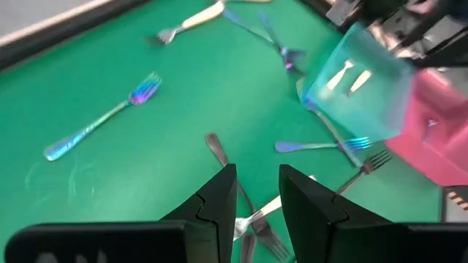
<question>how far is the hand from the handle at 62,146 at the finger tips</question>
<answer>Around 297 millimeters, I'd say.</answer>
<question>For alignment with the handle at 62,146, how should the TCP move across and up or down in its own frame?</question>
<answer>You'd move 231 millimeters left and 61 millimeters down.</answer>
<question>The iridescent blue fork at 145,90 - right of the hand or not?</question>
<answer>no</answer>
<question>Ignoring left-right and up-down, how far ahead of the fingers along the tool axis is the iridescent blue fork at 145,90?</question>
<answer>Close to 270 millimeters.</answer>
